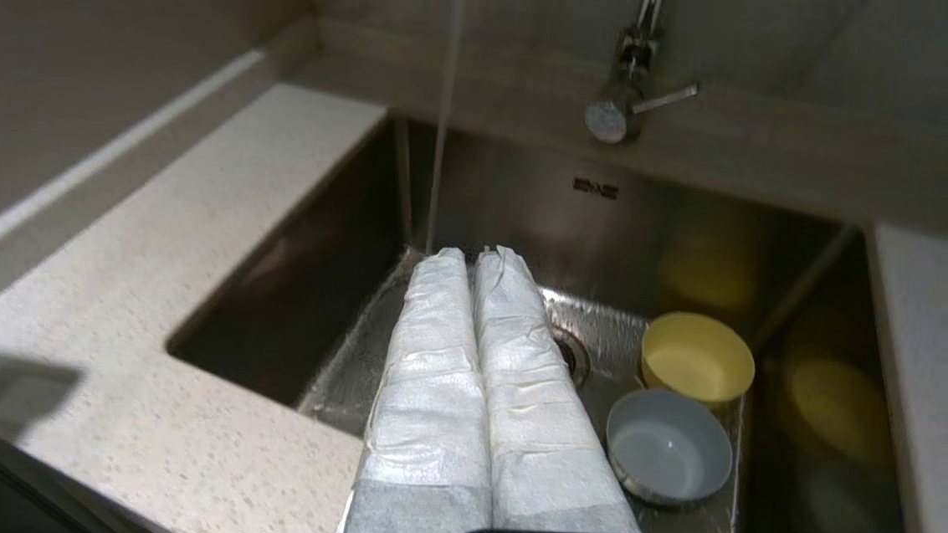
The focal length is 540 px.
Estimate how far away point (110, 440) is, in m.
0.364
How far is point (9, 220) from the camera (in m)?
0.454
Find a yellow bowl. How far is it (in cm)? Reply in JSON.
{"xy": [697, 354], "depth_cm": 64.3}
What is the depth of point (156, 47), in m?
0.534
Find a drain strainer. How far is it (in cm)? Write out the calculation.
Position in the image: (581, 365)
Endpoints: (562, 328), (585, 379)
Size in pixels = √((585 − 562)² + (379 − 328)²) = 56 px
Actual size ≈ 7.3 cm
Distance from the camera = focal length × actual size ÷ size in pixels = 540 × 7.3 ÷ 56 = 70.4 cm
